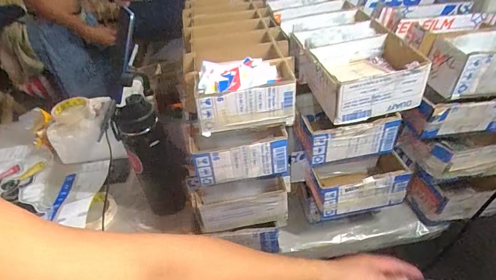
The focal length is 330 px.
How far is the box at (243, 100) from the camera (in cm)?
51.8
